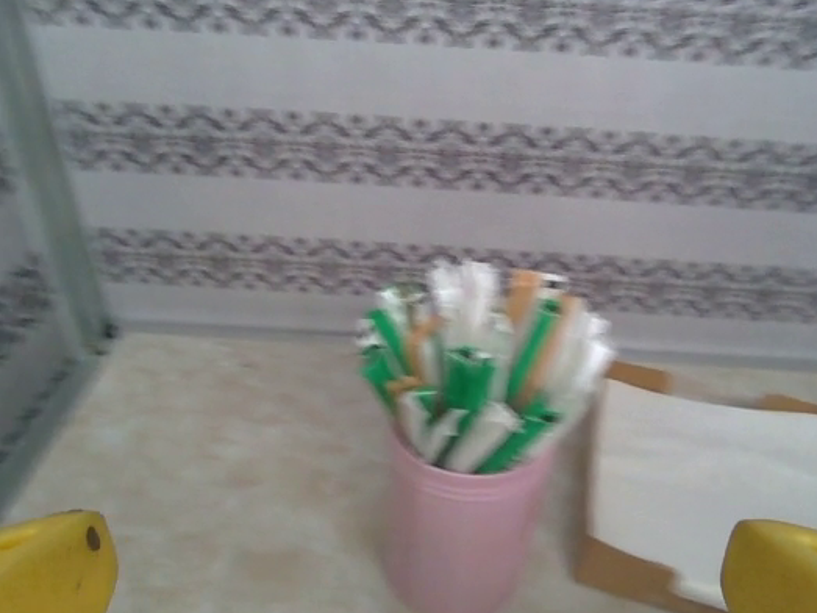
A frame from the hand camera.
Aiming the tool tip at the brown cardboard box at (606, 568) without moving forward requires 5.3 inches right and 10.9 inches down.
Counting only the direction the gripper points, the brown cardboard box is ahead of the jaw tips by 9.7 inches.
